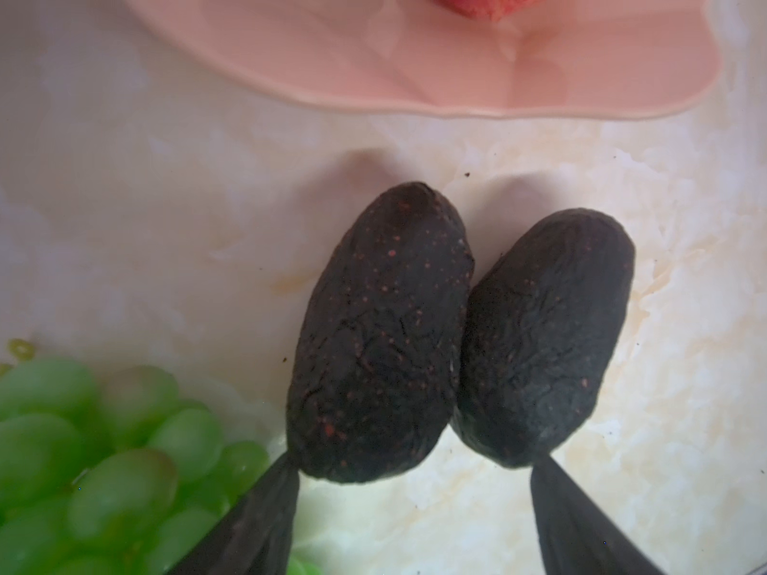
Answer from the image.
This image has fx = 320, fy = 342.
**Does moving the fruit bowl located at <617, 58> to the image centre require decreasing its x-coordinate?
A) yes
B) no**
A

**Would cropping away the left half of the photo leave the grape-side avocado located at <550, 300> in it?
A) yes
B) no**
A

